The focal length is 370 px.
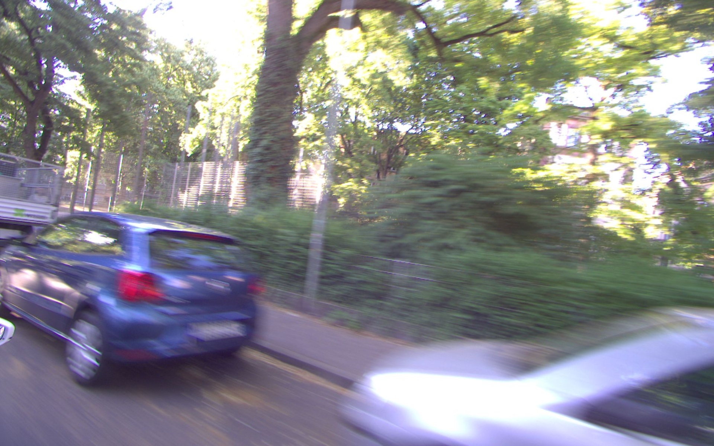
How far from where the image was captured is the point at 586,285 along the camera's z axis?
15.3ft

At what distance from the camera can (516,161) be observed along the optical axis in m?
6.28

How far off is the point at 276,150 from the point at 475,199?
590cm

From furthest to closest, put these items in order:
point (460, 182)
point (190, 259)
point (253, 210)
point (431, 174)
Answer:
point (253, 210), point (431, 174), point (460, 182), point (190, 259)

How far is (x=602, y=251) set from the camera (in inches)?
241

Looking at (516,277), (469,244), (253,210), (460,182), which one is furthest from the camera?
(253,210)

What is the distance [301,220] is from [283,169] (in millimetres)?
3025

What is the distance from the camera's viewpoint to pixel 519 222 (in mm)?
6280

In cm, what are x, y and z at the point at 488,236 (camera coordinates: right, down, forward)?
(216, 6, 611)

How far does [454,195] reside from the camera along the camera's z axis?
642cm

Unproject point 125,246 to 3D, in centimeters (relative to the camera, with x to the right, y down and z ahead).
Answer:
(-203, 12, 319)

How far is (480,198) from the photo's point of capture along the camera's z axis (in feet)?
19.8

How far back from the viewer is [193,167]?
124ft

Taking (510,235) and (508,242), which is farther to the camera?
(510,235)

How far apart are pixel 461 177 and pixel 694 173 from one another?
4023 millimetres

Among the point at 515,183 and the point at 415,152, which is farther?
the point at 415,152

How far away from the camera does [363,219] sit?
8135mm

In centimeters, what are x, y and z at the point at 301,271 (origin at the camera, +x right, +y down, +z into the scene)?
(-108, 70, 693)

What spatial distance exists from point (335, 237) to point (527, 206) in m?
3.40

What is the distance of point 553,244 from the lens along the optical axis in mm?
6231

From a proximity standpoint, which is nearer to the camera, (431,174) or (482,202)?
(482,202)

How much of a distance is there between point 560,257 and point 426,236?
245 cm

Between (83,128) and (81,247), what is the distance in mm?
20034
